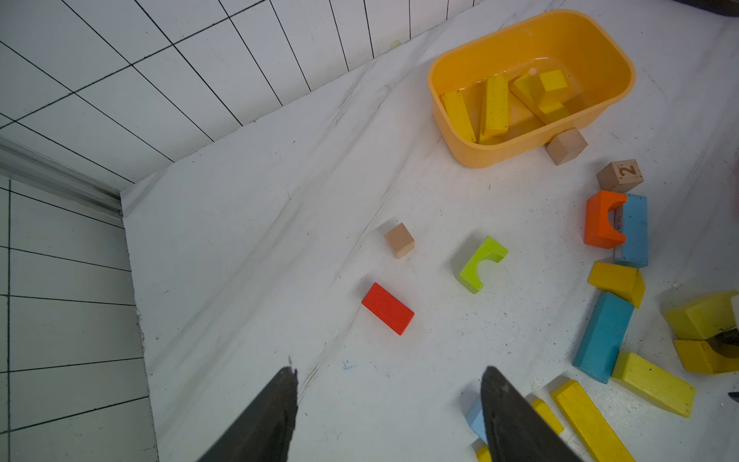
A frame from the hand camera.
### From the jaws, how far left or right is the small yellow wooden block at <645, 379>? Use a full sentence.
The left-right offset of the small yellow wooden block at <645, 379> with respect to the end effector is 0.264 meters right.

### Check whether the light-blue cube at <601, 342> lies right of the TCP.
yes

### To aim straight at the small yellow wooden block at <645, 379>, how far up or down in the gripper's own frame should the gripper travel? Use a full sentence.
The TCP, moving up or down in the tool frame to center on the small yellow wooden block at <645, 379>, needs to go 0.153 meters down.

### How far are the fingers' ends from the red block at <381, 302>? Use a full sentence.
The red block at <381, 302> is located 0.214 meters from the end effector's fingertips.

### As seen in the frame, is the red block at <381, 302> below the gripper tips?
No.

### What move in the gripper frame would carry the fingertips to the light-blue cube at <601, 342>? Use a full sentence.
The gripper should go 0.242 meters right, 0.142 meters down and 0.140 meters forward.

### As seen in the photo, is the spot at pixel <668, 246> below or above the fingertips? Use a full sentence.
The spot at pixel <668, 246> appears above the fingertips in the photo.

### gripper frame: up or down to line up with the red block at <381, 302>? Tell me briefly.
Shift down.

